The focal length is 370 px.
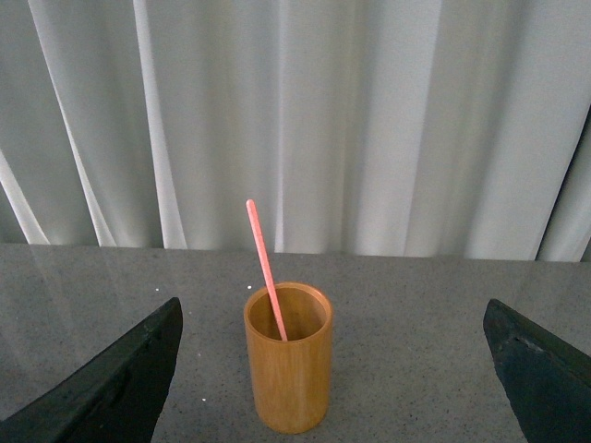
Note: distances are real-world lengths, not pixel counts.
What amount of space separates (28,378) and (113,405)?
1.579ft

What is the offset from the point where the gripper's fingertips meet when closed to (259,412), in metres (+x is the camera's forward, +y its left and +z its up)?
(0.279, 0.045, -0.170)

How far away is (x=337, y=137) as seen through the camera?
55.6 centimetres

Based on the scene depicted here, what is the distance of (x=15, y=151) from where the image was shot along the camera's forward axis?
58.3cm

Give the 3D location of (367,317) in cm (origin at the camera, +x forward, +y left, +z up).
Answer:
(51.2, -10.0, -12.8)

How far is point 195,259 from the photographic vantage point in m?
0.636

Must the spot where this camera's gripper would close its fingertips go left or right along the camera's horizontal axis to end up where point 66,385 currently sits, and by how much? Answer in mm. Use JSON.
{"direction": "left", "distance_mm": 50}

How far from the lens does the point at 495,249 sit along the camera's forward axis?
0.635 metres

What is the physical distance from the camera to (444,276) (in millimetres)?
595

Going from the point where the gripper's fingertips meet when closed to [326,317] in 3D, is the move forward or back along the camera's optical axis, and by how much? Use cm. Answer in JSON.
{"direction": "forward", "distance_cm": 23.6}

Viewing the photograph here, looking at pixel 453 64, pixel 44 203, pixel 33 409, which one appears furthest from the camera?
pixel 44 203

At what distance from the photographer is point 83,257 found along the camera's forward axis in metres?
0.643

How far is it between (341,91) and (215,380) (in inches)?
16.27

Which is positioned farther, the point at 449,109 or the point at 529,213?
the point at 529,213

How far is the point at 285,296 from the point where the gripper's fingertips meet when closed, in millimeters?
277

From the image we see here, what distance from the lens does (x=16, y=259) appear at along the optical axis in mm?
639

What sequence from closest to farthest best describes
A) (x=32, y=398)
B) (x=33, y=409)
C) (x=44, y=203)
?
(x=33, y=409), (x=32, y=398), (x=44, y=203)

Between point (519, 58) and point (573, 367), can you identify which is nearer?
point (573, 367)

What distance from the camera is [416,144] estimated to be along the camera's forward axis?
0.533 meters

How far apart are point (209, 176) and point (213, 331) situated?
9.70 inches

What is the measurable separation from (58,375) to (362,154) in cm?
50.2

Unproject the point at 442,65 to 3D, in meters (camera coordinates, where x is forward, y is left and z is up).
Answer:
(0.481, -0.193, 0.212)

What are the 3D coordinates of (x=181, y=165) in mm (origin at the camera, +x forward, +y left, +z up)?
(571, 178, 94)

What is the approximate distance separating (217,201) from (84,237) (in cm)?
28.3

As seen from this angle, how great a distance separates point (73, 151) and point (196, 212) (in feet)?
0.675

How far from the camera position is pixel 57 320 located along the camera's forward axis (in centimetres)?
51.2

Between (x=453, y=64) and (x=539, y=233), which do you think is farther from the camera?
(x=539, y=233)
